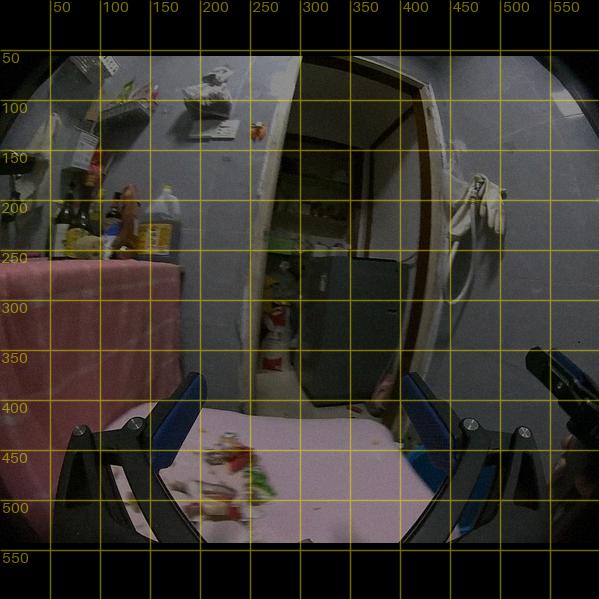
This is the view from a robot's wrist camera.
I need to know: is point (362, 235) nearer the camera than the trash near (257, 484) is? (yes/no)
no
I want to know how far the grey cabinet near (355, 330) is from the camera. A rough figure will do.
1196 millimetres
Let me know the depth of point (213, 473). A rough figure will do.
224 millimetres
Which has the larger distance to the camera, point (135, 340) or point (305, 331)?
point (305, 331)
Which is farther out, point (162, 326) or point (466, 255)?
point (466, 255)
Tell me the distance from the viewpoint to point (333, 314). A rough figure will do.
1152 millimetres
